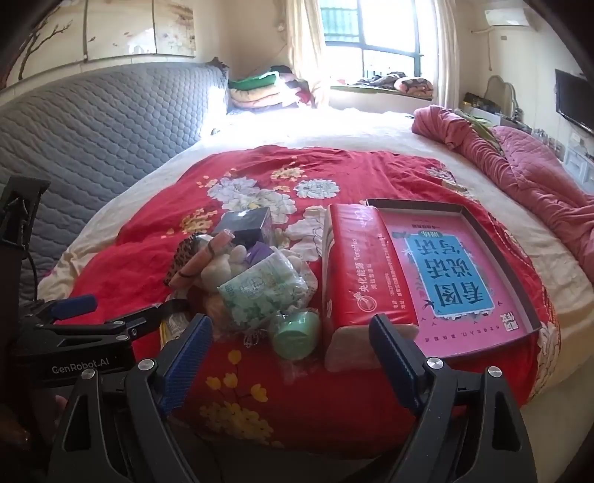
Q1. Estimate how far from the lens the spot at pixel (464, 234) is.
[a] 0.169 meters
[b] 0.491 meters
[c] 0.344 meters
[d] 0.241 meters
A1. [c] 0.344 meters

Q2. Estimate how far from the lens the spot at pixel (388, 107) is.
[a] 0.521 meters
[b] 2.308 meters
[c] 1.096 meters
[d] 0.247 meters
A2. [b] 2.308 meters

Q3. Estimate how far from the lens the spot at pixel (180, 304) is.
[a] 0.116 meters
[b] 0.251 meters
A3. [b] 0.251 meters

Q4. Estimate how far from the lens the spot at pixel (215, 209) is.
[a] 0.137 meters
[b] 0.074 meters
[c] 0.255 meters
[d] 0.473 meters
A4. [d] 0.473 meters

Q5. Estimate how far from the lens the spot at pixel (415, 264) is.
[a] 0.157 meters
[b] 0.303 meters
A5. [b] 0.303 meters

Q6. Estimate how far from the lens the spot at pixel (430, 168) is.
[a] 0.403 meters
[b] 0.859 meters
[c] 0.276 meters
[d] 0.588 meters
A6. [d] 0.588 meters

